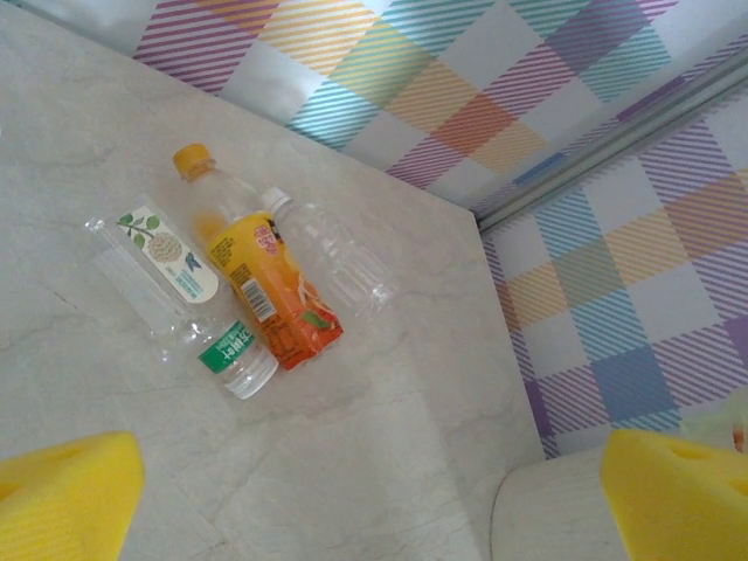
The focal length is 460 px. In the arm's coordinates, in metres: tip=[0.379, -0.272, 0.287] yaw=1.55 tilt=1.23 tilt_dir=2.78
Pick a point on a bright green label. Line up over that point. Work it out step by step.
Bright green label: at (224, 351)
Going straight down, the gripper lands at: (40, 558)
Gap right in the image ≈ 0.057 m
Gap up in the image ≈ 0.127 m
Image right, in the arm's axes = (cos(yaw), sin(yaw)) = (cos(1.55), sin(1.55)) = (0.021, 1.000)
Image up, in the arm's axes = (-sin(yaw), cos(yaw)) = (-1.000, 0.021)
Move = gap right × image right + gap up × image up = 0.057 × (0.021, 1.000) + 0.127 × (-1.000, 0.021) = (-0.126, 0.060) m
Goal = tip + move = (0.379, -0.272) + (-0.126, 0.060) = (0.253, -0.212) m
Distance to move = √((-0.126)² + 0.060²) = 0.140 m
Lined up already (within 0.02 m)? 0.140 ≥ 0.02, so no
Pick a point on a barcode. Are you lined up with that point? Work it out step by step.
Barcode: at (261, 304)
Going straight down, the gripper lands at: (40, 558)
Gap right in the image ≈ 0.080 m
Gap up in the image ≈ 0.178 m
Image right, in the arm's axes = (cos(yaw), sin(yaw)) = (cos(1.55), sin(1.55)) = (0.021, 1.000)
Image up, in the arm's axes = (-sin(yaw), cos(yaw)) = (-1.000, 0.021)
Move = gap right × image right + gap up × image up = 0.080 × (0.021, 1.000) + 0.178 × (-1.000, 0.021) = (-0.176, 0.084) m
Goal = tip + move = (0.379, -0.272) + (-0.176, 0.084) = (0.203, -0.188) m
Distance to move = √((-0.176)² + 0.084²) = 0.195 m
Lined up (within 0.02 m)? 0.195 ≥ 0.02, so no
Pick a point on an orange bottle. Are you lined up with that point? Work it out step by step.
Orange bottle: at (227, 216)
Going straight down, the gripper lands at: (40, 558)
Gap right in the image ≈ 0.033 m
Gap up in the image ≈ 0.235 m
Image right, in the arm's axes = (cos(yaw), sin(yaw)) = (cos(1.55), sin(1.55)) = (0.021, 1.000)
Image up, in the arm's axes = (-sin(yaw), cos(yaw)) = (-1.000, 0.021)
Move = gap right × image right + gap up × image up = 0.033 × (0.021, 1.000) + 0.235 × (-1.000, 0.021) = (-0.234, 0.038) m
Goal = tip + move = (0.379, -0.272) + (-0.234, 0.038) = (0.145, -0.234) m
Distance to move = √((-0.234)² + 0.038²) = 0.237 m
Lined up (within 0.02 m)? 0.237 ≥ 0.02, so no
